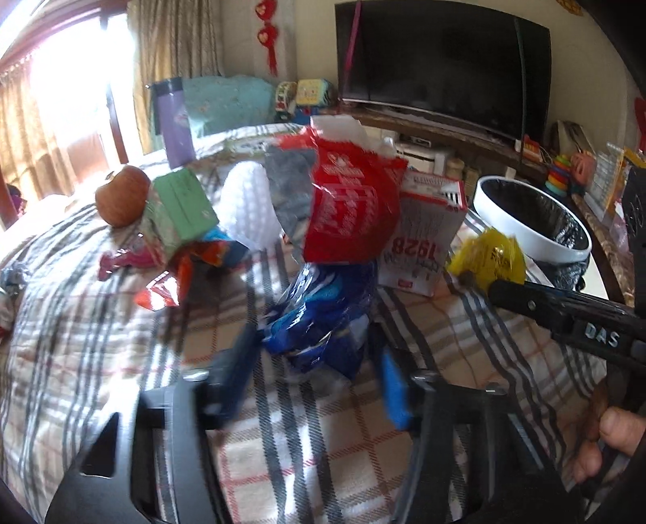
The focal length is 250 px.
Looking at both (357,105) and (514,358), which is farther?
(357,105)

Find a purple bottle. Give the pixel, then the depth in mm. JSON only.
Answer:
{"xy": [176, 121], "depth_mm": 362}

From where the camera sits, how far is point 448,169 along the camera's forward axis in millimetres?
1007

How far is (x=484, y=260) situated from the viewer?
0.472ft

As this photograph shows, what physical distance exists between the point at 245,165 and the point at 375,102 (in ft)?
4.666

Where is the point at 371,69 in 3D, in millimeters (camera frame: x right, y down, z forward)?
(350, -1136, 1077)

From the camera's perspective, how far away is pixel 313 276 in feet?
0.384

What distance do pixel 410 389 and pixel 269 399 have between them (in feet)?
0.274

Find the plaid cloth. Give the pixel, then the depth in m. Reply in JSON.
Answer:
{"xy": [323, 435], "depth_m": 0.104}

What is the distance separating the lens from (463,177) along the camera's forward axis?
100.0cm

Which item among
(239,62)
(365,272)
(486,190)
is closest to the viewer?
(365,272)

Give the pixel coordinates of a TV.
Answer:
(444, 65)

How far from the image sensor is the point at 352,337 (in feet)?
0.335

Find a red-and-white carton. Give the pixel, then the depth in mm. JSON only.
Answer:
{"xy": [424, 234], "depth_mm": 135}

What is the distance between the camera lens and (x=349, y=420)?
11.1cm

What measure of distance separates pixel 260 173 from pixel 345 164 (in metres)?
0.085

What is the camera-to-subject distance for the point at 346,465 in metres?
0.091

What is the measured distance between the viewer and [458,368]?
0.125 meters

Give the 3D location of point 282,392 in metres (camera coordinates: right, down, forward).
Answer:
(-0.016, 0.070, 0.125)

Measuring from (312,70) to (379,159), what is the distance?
75.94 inches

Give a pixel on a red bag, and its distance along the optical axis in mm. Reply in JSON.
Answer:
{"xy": [347, 210], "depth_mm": 97}

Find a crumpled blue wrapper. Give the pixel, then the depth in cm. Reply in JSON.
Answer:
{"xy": [323, 310], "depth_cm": 10.4}

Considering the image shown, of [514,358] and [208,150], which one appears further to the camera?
[208,150]
